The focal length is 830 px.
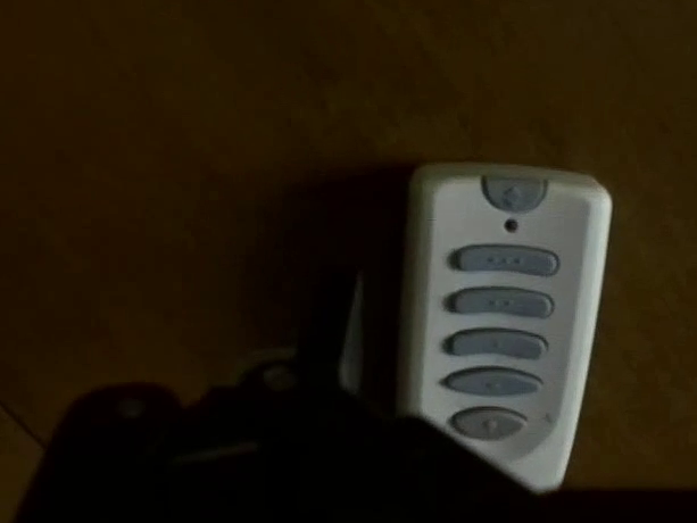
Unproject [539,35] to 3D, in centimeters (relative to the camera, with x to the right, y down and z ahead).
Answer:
(4.7, -5.6, 19.9)

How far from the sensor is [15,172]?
0.730 feet

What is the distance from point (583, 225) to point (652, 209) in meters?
0.026

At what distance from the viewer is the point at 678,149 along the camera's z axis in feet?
0.683

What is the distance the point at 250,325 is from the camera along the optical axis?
23.7 centimetres

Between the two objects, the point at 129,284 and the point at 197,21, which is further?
the point at 129,284

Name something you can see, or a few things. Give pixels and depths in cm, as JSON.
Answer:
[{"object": "remote", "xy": [500, 300], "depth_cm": 21.0}]

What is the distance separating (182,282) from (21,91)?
0.063 meters

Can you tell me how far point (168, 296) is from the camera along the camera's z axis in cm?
23.5

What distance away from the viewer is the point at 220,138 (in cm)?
21.5

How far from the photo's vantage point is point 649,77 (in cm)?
20.1

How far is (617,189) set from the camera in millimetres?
214

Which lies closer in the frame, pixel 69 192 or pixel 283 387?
pixel 283 387

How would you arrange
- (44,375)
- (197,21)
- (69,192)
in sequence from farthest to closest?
(44,375), (69,192), (197,21)

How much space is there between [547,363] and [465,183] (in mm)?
53

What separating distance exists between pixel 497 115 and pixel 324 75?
0.147 feet

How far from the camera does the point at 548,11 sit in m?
0.197

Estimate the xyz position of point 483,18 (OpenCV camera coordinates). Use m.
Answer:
(0.033, -0.059, 0.198)
